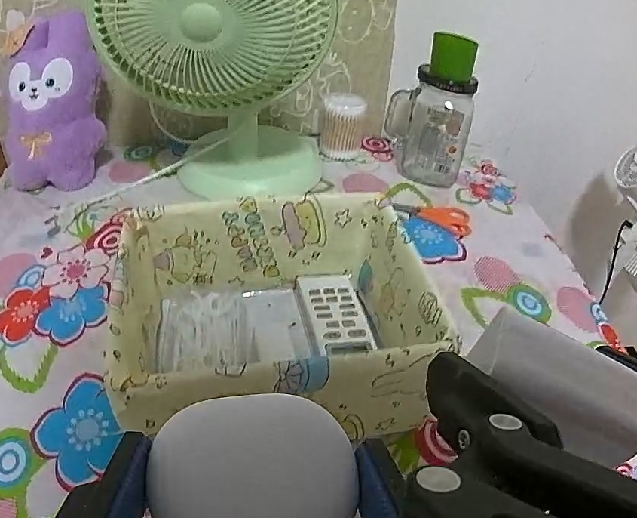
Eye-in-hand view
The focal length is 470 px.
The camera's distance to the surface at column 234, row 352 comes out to 32.0 centimeters.
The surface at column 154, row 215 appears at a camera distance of 32.0 centimeters.
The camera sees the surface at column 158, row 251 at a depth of 33.9 centimeters.
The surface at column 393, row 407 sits 27.5 centimeters from the camera.
